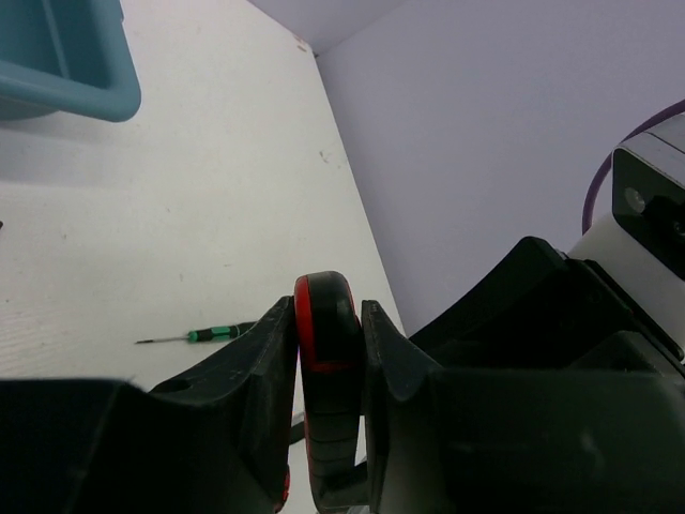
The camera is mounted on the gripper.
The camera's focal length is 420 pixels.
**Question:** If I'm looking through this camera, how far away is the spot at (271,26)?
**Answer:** roughly 70.6 cm

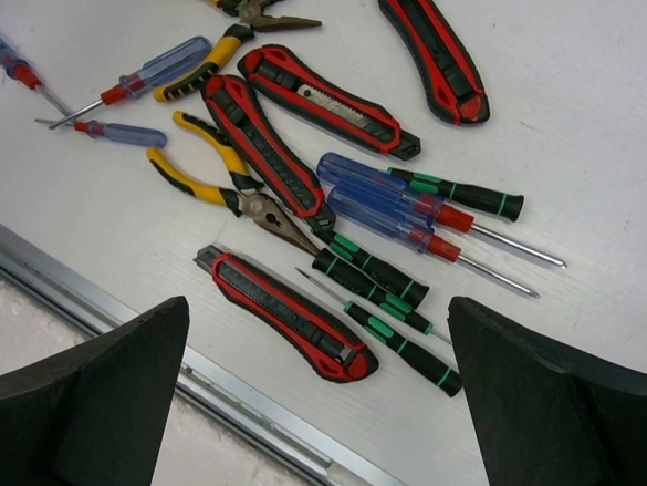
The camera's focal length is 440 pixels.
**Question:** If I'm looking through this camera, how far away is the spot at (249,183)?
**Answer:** roughly 33.6 cm

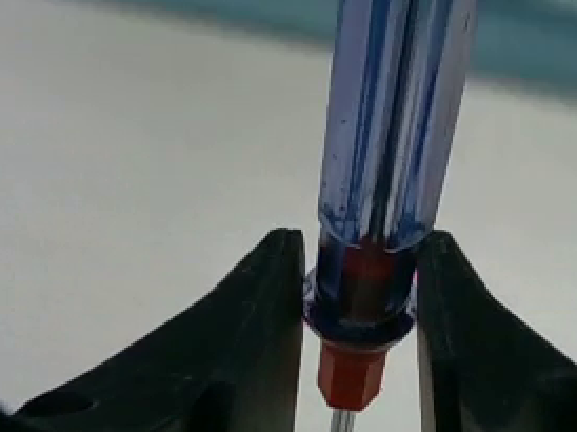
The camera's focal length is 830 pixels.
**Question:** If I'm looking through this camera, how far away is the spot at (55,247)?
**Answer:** roughly 37.1 cm

